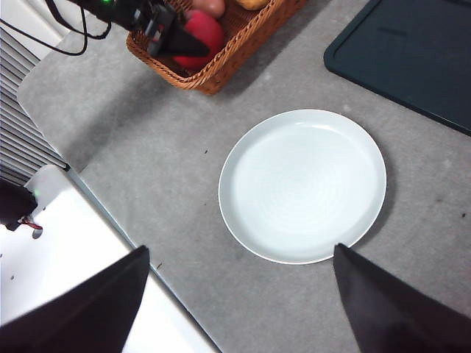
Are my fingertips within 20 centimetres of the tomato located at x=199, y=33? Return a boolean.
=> false
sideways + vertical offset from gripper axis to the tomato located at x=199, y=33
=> left 5.6 centimetres, up 8.9 centimetres
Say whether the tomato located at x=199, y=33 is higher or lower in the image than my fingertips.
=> higher
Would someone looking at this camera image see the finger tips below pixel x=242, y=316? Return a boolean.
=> false
